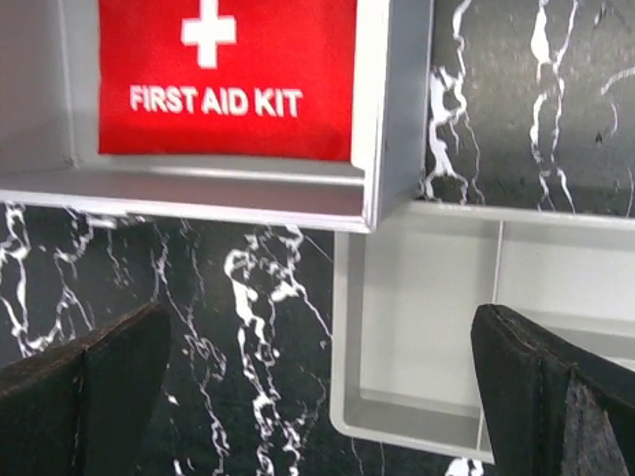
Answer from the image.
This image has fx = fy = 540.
delta depth the spot at (6, 60) vs the spot at (340, 18), in mm? Answer in JSON.

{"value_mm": 67}

Of the spot at (91, 157) and the spot at (190, 192), is the latter farther from the camera? Answer in JSON.

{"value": false}

Using depth, how far is the spot at (613, 255) from the spot at (190, 192), in mm? Answer in JSON.

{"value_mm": 224}

farther from camera: the spot at (385, 249) or the spot at (613, 255)? Answer in JSON.

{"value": "spot at (385, 249)"}

Work out how far the spot at (195, 52) is from the camera's viewpoint. Give it in mm. Answer in JSON.

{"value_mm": 301}

Please determine how far apart the spot at (195, 52) and the spot at (91, 157) are. Give it in mm. Answer in JSON.

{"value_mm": 130}

Please compute the straight-line distance between the spot at (6, 60) and the spot at (385, 249). Give it in mm. Answer in JSON.

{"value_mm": 252}

